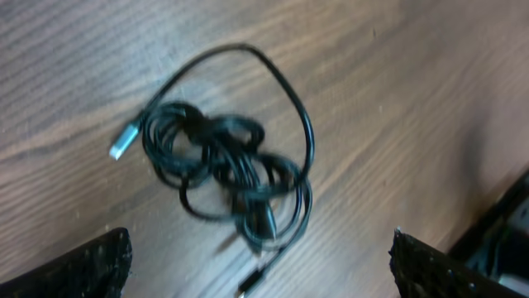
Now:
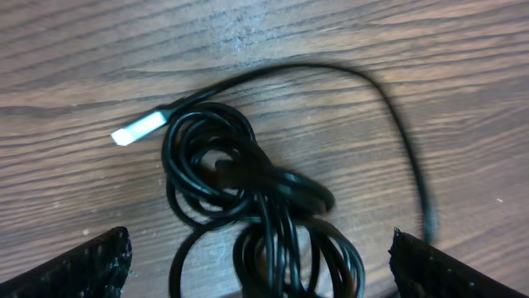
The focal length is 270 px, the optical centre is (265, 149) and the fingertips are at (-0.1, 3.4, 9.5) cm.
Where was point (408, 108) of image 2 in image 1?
[297, 66]
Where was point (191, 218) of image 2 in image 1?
[179, 187]
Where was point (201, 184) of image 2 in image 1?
[179, 160]
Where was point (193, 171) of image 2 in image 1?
[171, 154]
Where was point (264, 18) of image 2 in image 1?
[182, 37]
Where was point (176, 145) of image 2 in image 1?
[152, 140]
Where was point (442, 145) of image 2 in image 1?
[329, 82]
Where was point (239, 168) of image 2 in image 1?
[198, 127]
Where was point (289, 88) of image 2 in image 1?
[213, 77]
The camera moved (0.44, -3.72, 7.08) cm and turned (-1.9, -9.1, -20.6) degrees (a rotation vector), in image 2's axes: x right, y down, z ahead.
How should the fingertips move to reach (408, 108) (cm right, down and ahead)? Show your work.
Same point in image 1: (297, 66)
Lens distortion: small
With the camera's turn undone = (297, 66) rotated by (1.9, 9.1, 20.6) degrees = (372, 78)
Disparity in x = 372 - 408 = -36 px
Pixels from centre = 372 - 265 = 107 px
Depth = (focal length × move right - pixels from centre × move ahead) / disparity = (270 × 0.44 - 107 × 7.08) / (-36) = (118.8 - 757.56) / (-36) = -638.76 / (-36) = 17.7 cm
Right of the camera = (x - centre x) × depth / focal length = (408 - 265) × 17.7 / 270 = 9.4 cm
Down from the camera = (y - centre y) × depth / focal length = (108 - 149) × 17.7 / 270 = -2.7 cm
Offset = (right, down, depth) - fingertips = (9.4, -2.7, 17.7) - (-0.1, 3.4, 9.5) = (9.5, -6.1, 8.2) cm
Would the fingertips close on that exact spot? no
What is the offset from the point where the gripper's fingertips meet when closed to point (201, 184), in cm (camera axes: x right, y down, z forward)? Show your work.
Same point in image 1: (179, 160)
Lens distortion: small
With the camera's turn undone = (179, 160) rotated by (1.9, 9.1, 20.6) degrees = (227, 129)
Disparity in y = 129 - 184 = -55 px
Pixels from centre = 129 - 149 = -20 px
Depth = (focal length × move down - pixels from centre × move ahead) / disparity = (270 × (-3.72) - (-20) × 7.08) / (-55) = (-1004.4 - (-141.6)) / (-55) = -862.8 / (-55) = 15.7 cm
Right of the camera = (x - centre x) × depth / focal length = (201 - 265) × 15.7 / 270 = -3.7 cm
Down from the camera = (y - centre y) × depth / focal length = (184 - 149) × 15.7 / 270 = 2.0 cm
Offset = (right, down, depth) - fingertips = (-3.7, 2.0, 15.7) - (-0.1, 3.4, 9.5) = (-3.6, -1.4, 6.2) cm
Would the fingertips close on that exact spot? no
